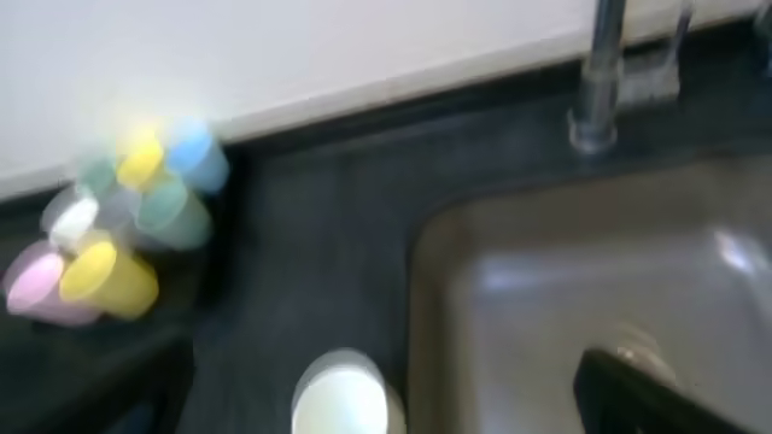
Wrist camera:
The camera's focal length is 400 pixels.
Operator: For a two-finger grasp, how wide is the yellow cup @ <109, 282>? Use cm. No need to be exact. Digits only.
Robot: 7
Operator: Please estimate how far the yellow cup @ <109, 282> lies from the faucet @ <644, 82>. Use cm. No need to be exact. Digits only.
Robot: 62
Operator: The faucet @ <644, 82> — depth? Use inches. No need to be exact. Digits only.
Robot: 16
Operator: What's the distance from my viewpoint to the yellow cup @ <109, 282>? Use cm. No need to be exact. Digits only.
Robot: 45
